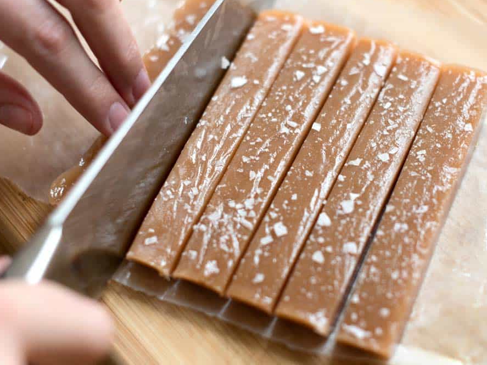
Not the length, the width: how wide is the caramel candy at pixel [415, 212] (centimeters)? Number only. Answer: 1.9
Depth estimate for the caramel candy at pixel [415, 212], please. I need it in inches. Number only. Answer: 11.1
